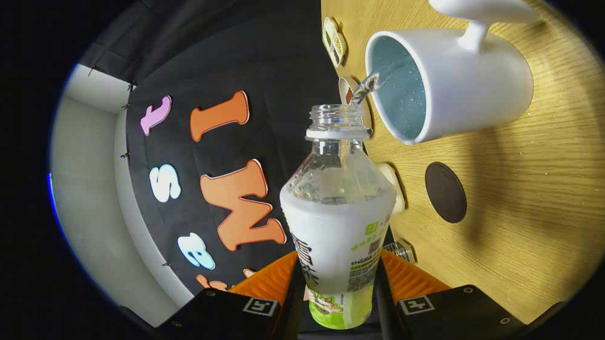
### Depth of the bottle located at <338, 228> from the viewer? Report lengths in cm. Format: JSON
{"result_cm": 8.0}

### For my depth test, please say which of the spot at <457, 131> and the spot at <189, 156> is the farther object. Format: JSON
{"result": "spot at <189, 156>"}

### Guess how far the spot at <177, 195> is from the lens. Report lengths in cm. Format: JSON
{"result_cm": 73.3}

